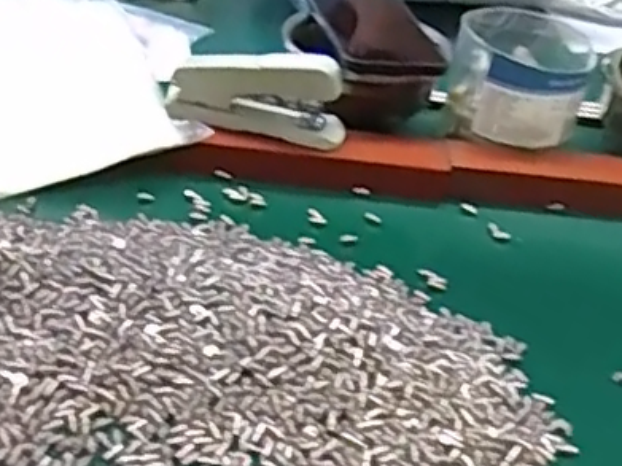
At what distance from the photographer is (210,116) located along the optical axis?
2.085 ft

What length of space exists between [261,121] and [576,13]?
474mm

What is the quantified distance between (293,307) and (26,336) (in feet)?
0.45

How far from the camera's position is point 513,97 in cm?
65.4

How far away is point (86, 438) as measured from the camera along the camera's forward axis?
0.42 m

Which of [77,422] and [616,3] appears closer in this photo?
[77,422]

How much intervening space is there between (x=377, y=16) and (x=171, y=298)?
0.86 metres

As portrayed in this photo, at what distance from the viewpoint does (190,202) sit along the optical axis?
0.60m

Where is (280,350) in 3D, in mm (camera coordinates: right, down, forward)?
(-15, 59, 457)

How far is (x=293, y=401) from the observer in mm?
445

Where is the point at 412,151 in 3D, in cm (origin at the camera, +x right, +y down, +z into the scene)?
(7.1, -5.7, 64.4)

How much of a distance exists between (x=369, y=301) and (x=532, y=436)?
0.11 m

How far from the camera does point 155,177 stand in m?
0.60

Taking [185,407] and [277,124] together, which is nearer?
[185,407]

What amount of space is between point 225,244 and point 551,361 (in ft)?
0.66

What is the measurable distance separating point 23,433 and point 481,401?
0.727 ft

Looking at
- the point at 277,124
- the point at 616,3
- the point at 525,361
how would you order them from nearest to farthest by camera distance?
1. the point at 525,361
2. the point at 277,124
3. the point at 616,3

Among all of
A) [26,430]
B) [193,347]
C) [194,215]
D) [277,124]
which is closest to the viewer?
[26,430]

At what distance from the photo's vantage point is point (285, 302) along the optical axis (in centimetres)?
48.4

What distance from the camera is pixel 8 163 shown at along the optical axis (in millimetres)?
578

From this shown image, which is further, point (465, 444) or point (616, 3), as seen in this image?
point (616, 3)

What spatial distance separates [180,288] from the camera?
489 millimetres

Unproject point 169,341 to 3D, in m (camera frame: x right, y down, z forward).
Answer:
(-0.072, 0.055, 0.461)
